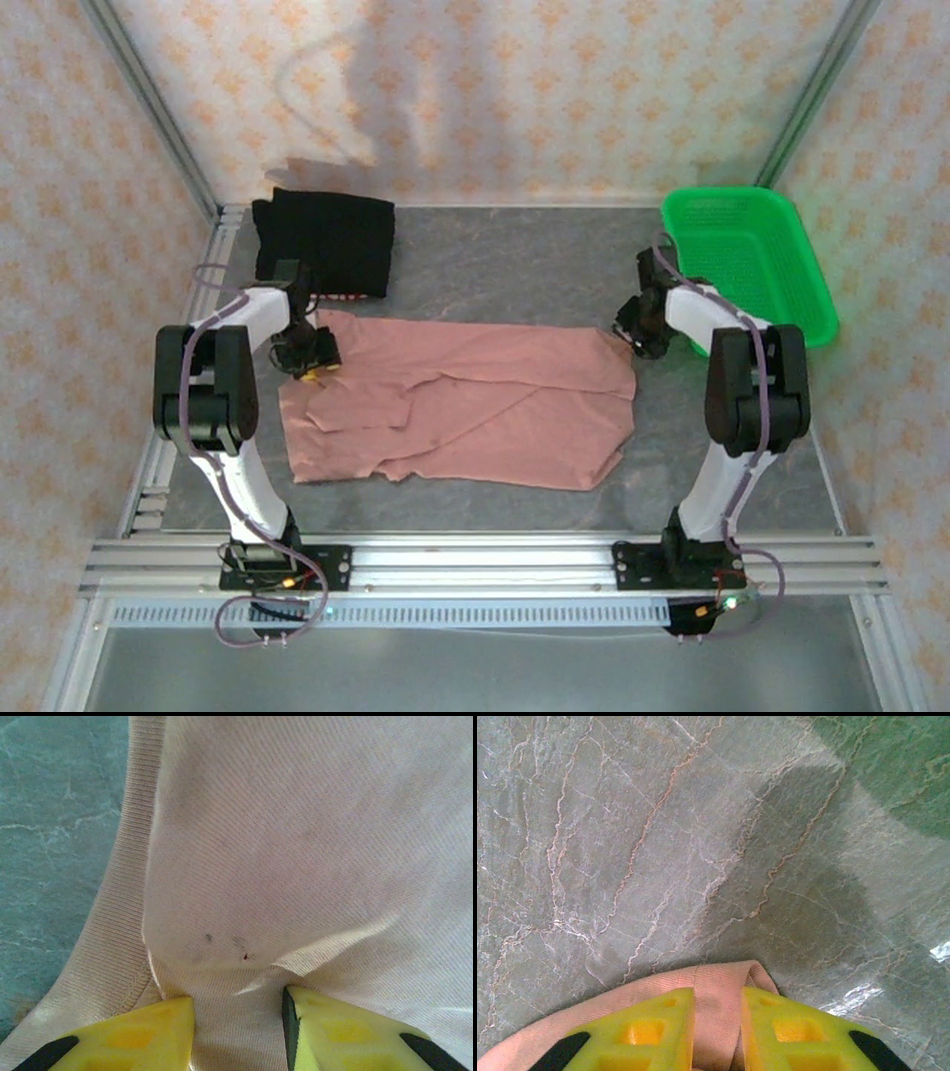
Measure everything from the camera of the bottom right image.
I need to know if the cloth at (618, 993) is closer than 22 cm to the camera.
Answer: yes
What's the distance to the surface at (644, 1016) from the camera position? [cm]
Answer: ~7.2 cm
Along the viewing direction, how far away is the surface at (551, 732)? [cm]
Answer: ~10.4 cm
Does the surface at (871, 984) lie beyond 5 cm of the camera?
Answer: yes
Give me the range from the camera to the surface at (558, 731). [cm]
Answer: ~10.3 cm
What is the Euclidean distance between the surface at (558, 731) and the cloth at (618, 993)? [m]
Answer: ~0.104 m
